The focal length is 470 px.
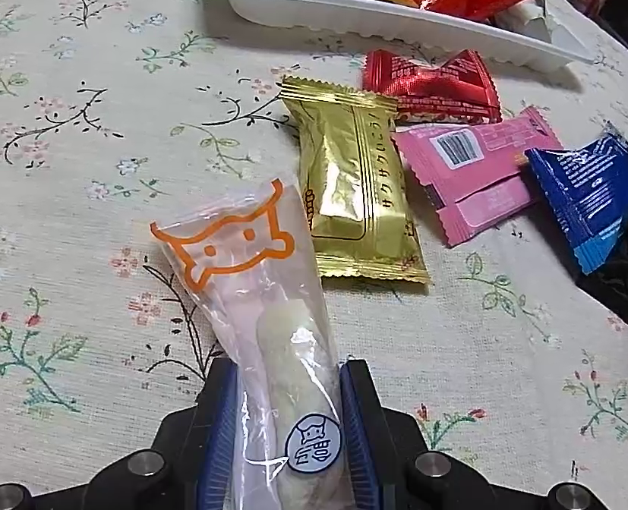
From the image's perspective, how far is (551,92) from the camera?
288mm

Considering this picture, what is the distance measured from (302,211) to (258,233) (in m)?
0.016

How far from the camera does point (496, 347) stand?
15.6 centimetres

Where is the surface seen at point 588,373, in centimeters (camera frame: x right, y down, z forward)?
(10.9, 4.6, 15.8)

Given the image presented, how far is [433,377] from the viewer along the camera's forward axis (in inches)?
5.76

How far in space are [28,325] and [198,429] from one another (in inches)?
3.11

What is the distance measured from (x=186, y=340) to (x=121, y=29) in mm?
189

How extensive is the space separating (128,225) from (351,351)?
0.290ft

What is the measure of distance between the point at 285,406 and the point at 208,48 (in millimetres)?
192

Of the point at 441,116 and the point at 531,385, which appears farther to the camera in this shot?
the point at 441,116

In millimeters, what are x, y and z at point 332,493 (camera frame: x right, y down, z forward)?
(5, 60, 107)

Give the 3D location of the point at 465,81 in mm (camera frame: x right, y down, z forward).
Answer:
(76, -86, 215)

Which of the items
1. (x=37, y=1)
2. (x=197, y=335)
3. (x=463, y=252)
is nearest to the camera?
(x=197, y=335)

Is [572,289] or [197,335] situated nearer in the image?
[197,335]

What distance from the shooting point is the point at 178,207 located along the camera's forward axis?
6.54 inches

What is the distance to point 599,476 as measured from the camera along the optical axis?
13.4cm

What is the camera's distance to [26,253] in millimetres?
141

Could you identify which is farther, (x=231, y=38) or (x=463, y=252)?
(x=231, y=38)

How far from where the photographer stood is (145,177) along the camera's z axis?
0.560ft

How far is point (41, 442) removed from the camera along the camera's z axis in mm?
108

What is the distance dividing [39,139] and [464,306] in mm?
183

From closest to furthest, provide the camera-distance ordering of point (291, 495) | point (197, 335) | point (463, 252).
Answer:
1. point (291, 495)
2. point (197, 335)
3. point (463, 252)

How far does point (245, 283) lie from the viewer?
0.128m
